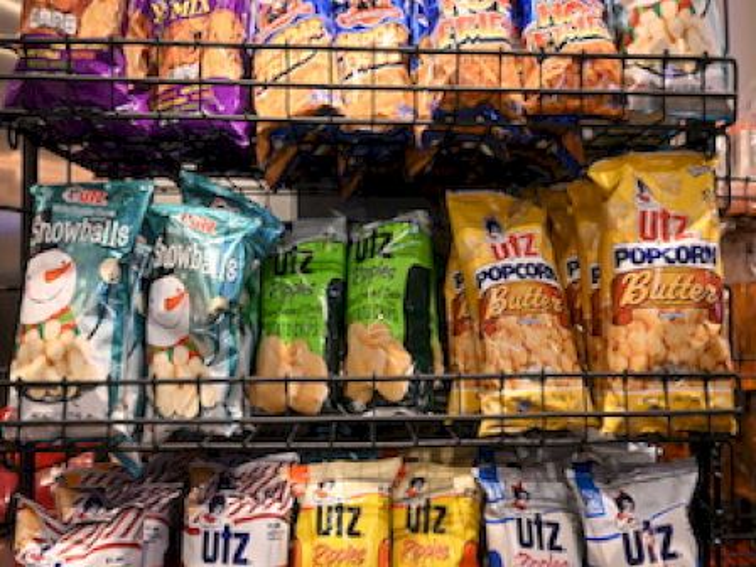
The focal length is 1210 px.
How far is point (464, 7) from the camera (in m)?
1.199
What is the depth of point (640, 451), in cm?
130.0
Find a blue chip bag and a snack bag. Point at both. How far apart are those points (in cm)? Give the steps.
Blue chip bag: at (80, 309), depth ≈ 115.2 cm
Snack bag: at (660, 291), depth ≈ 115.9 cm
Difference across the image ≈ 55.6 cm
Depth difference = 115.9 - 115.2 = 0.7 cm
Total distance = √(difference across the image² + depth difference²) = √(55.6² + 0.7²) = 55.6 cm
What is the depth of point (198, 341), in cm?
117.1
